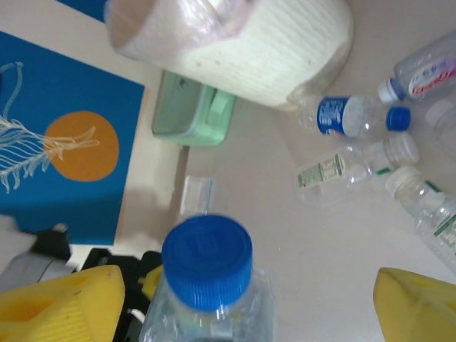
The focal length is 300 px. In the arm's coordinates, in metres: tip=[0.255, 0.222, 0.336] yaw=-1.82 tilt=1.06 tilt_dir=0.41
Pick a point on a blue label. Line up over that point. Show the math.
Blue label: at (331, 115)
Where the gripper would land: (248, 281)
Gap right in the picture ~ -0.124 m (measured parallel to the ground, though from here the point appears right of the landing spot)
Gap up in the picture ~ 0.202 m
Picture right, in the arm's axes = (cos(yaw), sin(yaw)) = (cos(-1.82), sin(-1.82)) = (-0.247, -0.969)
Picture up, in the arm's axes = (-sin(yaw), cos(yaw)) = (0.969, -0.247)
Move = gap right * picture right + gap up * picture up = -0.124 * (-0.247, -0.969) + 0.202 * (0.969, -0.247) = (0.226, 0.070) m
Target = tip + move = (0.255, 0.222) + (0.226, 0.070) = (0.481, 0.292) m
Length of the move = sqrt(0.226**2 + 0.070**2) = 0.237 m
Lined up to begin with (within 0.02 m)? 0.237 >= 0.02, so no
